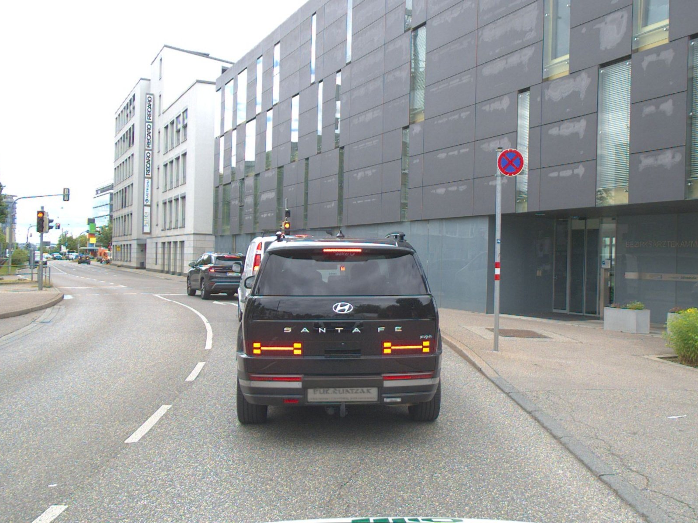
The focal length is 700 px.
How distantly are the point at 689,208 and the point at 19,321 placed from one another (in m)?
16.5

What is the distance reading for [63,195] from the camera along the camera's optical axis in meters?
56.5

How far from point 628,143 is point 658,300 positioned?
4800mm

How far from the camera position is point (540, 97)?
18363 mm

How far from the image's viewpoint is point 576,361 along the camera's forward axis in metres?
10.2

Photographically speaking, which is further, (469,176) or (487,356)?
(469,176)

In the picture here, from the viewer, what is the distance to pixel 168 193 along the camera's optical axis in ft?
214

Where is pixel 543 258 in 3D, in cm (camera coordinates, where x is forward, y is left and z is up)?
(2140, -595, 8)

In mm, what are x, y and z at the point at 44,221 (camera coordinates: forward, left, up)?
(30319, 12936, 1626)

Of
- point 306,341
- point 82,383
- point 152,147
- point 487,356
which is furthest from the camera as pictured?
point 152,147

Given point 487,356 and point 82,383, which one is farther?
point 487,356

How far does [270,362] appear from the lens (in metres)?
5.80

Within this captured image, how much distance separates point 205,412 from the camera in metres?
7.21

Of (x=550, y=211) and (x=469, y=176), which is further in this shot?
(x=469, y=176)

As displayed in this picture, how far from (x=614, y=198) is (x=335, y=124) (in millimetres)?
16421

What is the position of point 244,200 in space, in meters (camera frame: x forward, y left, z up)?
(42.83, 6.31, 3.53)

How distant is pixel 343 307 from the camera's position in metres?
5.69

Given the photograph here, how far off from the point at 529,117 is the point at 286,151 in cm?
1886

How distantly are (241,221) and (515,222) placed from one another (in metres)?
25.7

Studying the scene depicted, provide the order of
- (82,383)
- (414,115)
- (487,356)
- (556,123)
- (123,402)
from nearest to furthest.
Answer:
(123,402)
(82,383)
(487,356)
(556,123)
(414,115)

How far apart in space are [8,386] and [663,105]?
43.4 ft

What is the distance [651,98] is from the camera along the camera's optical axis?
49.5 feet

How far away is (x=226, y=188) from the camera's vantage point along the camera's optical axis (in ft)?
156
